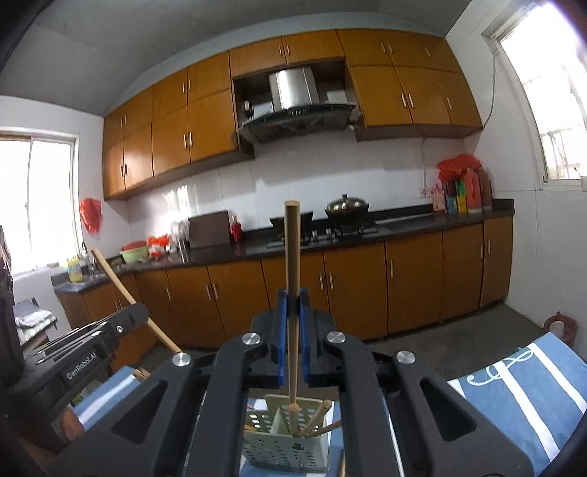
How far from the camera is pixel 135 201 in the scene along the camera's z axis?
207.5 centimetres

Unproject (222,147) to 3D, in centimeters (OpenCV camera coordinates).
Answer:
(-50.9, -66.6, 149.1)

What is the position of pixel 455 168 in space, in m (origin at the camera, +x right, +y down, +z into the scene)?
(1.345, -0.581, 1.443)

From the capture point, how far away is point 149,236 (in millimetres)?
2093

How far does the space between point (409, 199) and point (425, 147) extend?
52.3 centimetres

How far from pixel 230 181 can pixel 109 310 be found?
1.488 m

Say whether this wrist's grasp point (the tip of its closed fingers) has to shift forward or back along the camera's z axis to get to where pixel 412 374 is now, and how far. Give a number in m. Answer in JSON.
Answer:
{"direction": "back", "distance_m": 0.074}

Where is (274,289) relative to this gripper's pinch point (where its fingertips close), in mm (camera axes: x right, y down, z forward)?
(-111, 278, 1260)

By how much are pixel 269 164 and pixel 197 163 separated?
609 millimetres

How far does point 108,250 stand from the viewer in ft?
5.740

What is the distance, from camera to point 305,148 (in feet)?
5.863

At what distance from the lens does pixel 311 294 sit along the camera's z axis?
4.479ft

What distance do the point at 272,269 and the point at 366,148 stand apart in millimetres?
1260

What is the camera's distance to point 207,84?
1420 millimetres

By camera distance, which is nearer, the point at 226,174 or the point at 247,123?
the point at 247,123

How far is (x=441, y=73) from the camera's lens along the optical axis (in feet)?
3.857

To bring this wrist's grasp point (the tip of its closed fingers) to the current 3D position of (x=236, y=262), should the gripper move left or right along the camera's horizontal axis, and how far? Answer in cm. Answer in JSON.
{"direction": "left", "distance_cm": 35.4}

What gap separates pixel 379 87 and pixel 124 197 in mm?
2640

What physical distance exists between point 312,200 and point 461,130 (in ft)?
4.887

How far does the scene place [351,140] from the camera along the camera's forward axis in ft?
5.679

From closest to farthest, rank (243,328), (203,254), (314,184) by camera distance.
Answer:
(243,328) < (203,254) < (314,184)

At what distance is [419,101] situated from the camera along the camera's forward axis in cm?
126.6

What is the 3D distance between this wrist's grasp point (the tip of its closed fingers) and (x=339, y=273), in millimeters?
1239

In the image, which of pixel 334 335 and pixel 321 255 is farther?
pixel 321 255

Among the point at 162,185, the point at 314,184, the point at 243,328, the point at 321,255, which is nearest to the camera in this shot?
the point at 321,255

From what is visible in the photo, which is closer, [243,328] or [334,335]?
[334,335]

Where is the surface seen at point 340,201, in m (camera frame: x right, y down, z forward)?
(0.323, -0.252, 1.492)
